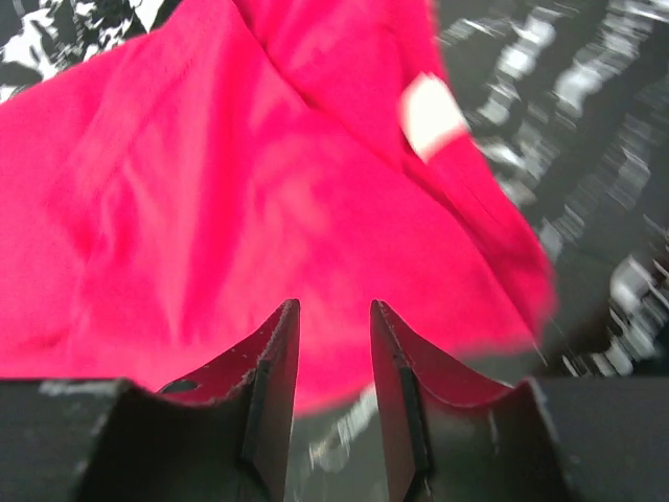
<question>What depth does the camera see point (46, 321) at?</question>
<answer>Approx. 23.3 cm</answer>
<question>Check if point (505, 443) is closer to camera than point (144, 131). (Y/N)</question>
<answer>Y</answer>
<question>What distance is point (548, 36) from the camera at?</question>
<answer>Approx. 20.0 cm</answer>
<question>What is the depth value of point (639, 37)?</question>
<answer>Approx. 20.0 cm</answer>
